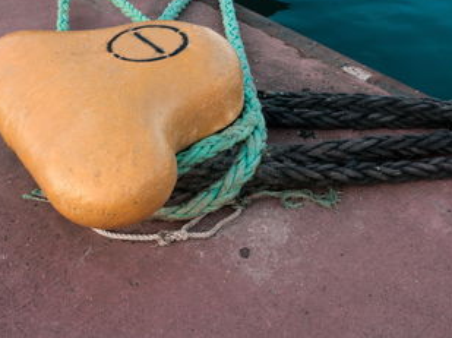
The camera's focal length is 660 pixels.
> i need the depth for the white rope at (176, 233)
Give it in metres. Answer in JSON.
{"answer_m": 1.30}
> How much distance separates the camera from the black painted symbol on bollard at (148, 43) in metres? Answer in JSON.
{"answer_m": 1.32}
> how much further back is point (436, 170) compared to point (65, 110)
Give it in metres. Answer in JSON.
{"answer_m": 0.28}
